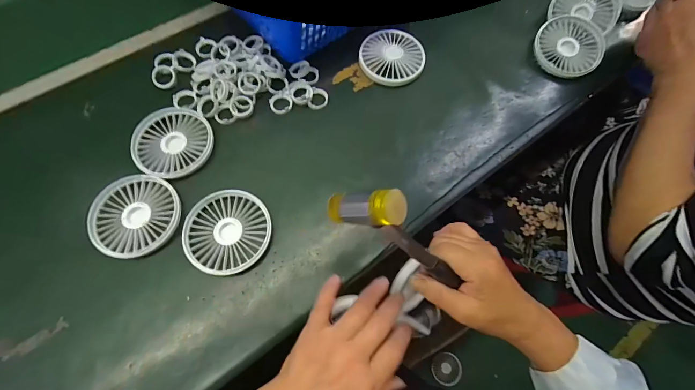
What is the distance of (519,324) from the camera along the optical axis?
0.28 meters

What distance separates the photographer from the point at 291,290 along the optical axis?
1.043 ft

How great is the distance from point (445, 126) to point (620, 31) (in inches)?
10.55

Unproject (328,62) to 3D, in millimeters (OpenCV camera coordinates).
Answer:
(-25, -173, 414)

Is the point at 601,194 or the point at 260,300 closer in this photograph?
the point at 260,300

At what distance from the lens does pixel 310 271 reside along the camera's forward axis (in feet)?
1.06

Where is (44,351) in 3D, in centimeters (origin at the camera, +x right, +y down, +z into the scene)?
(-27.8, 14.4, 29.1)

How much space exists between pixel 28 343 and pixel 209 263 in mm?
171

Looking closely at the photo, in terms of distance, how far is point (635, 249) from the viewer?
0.35 metres

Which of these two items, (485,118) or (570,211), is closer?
(485,118)

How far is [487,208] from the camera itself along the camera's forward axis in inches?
20.98

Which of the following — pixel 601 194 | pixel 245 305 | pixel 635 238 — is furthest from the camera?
pixel 601 194

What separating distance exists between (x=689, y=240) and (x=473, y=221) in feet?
0.86

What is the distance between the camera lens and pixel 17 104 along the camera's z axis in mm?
371

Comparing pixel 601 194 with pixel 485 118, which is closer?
pixel 485 118

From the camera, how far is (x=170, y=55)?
0.39 metres

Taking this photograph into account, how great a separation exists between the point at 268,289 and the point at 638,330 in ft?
3.82

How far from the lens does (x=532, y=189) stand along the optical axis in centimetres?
53.3

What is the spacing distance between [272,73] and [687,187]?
46.9cm

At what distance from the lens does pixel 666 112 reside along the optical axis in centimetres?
33.2

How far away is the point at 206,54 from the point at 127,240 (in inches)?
9.84

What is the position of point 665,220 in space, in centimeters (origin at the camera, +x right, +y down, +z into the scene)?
(32.5, 2.7, 32.4)

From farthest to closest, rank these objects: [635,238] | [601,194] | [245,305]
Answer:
[601,194], [635,238], [245,305]
